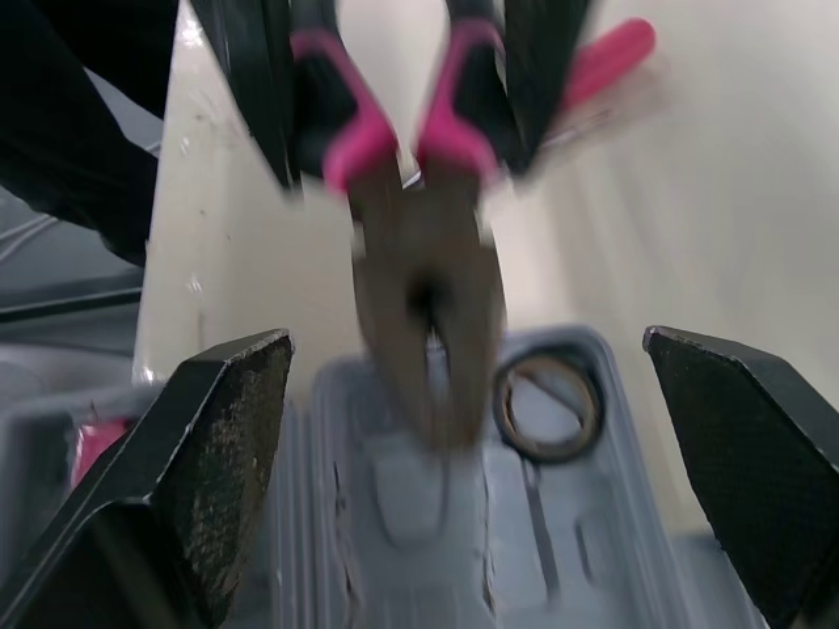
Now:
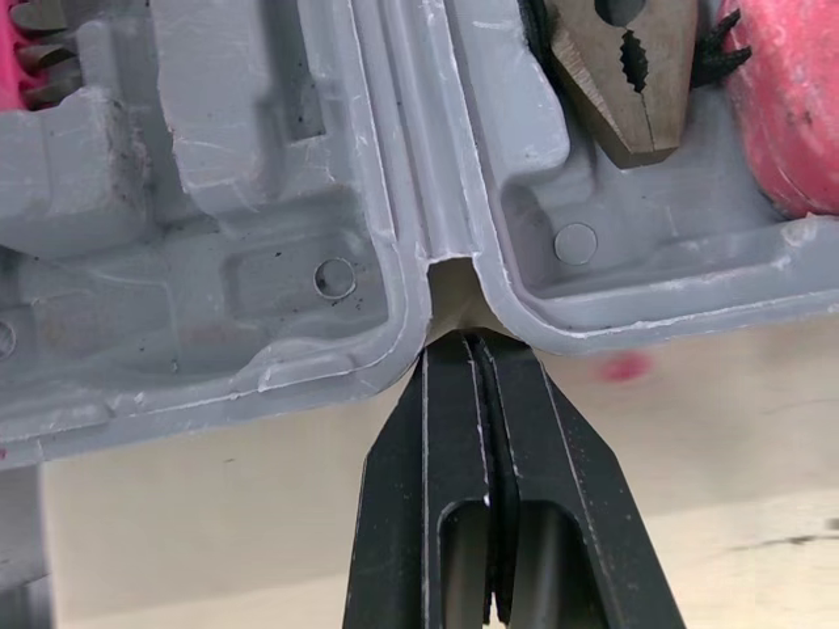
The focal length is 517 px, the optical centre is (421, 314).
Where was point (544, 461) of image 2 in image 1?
on the gripper
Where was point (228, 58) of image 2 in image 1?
out of view
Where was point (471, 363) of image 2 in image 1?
on the gripper
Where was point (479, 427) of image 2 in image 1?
on the gripper
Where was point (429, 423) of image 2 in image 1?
on the gripper
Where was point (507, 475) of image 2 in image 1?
on the gripper
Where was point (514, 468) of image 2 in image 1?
on the gripper
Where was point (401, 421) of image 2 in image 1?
on the gripper
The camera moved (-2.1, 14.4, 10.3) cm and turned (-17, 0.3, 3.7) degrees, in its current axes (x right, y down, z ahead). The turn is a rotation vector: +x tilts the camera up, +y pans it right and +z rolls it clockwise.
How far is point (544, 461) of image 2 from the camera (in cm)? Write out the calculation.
In image 1: it moves with the camera, so can't triangulate
Estimated depth ≈ 6.1 cm
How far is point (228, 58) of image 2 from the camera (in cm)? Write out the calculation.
In image 1: out of view, so can't triangulate
Estimated depth ≈ 9.7 cm
